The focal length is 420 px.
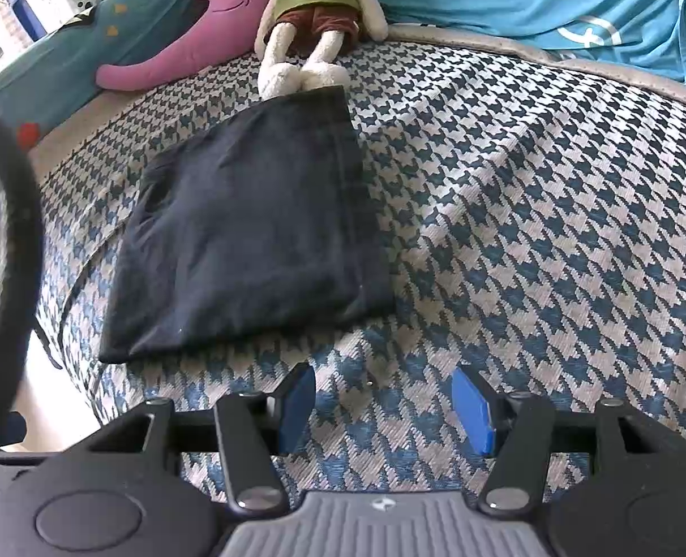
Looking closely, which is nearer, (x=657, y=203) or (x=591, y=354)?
(x=591, y=354)

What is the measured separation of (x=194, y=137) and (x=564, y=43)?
402 millimetres

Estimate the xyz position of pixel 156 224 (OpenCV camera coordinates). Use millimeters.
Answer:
(-140, -39, 292)

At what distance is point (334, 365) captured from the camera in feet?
0.697

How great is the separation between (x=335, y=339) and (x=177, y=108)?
0.390 m

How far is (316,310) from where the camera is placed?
0.223 meters

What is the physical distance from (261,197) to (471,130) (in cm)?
18.1

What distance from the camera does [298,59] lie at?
428mm

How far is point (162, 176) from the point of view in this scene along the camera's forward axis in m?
0.328

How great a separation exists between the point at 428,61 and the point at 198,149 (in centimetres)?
26.1

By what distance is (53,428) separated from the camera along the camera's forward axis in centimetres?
64.5

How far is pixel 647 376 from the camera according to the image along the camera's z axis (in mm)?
174

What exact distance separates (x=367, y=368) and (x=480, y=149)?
0.650 ft

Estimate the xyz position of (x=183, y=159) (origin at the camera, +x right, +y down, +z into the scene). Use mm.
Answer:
(-138, -101, 336)

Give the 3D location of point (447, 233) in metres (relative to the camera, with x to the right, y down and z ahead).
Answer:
(0.064, -0.028, 0.251)

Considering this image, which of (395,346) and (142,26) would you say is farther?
(142,26)

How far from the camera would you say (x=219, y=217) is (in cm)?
27.3

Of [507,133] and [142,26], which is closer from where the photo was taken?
[507,133]

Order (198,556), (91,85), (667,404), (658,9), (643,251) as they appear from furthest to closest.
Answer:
1. (91,85)
2. (658,9)
3. (643,251)
4. (667,404)
5. (198,556)

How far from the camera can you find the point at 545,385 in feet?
0.614

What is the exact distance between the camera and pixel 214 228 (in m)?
0.269

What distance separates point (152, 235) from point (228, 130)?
0.367 feet

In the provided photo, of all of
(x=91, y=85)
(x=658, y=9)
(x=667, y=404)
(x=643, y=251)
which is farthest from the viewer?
(x=91, y=85)
